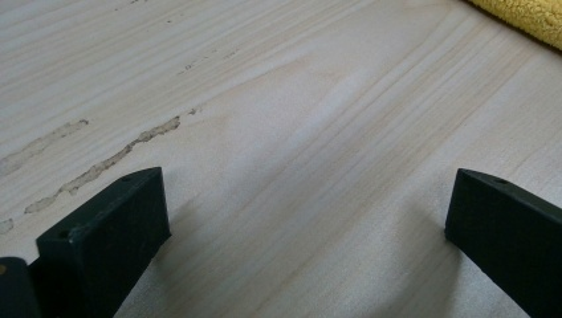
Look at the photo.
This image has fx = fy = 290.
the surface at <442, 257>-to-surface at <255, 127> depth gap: 22 millimetres
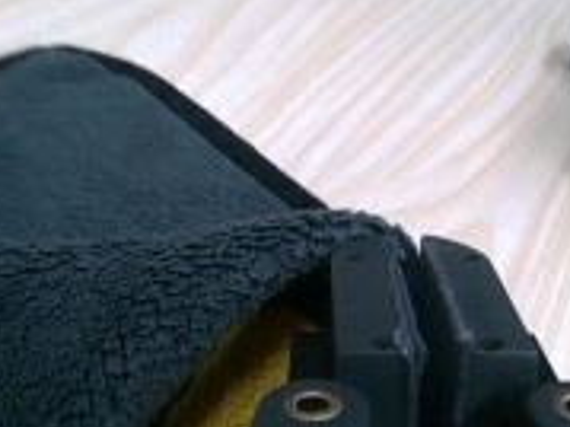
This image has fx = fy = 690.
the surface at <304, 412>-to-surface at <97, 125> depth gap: 137 millimetres
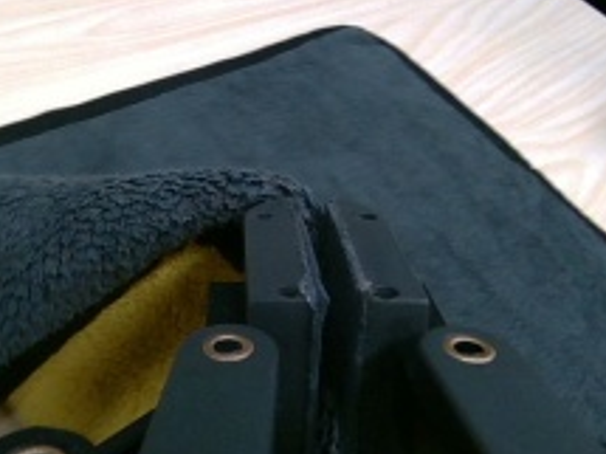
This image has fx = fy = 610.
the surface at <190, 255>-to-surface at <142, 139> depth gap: 107 millimetres
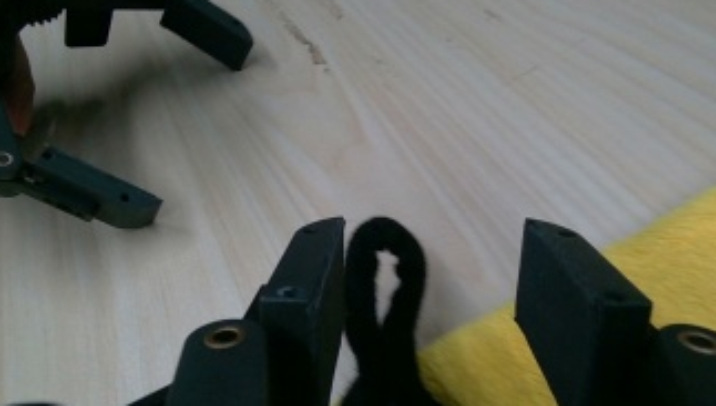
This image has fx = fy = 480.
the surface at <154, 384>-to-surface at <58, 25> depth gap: 175 millimetres
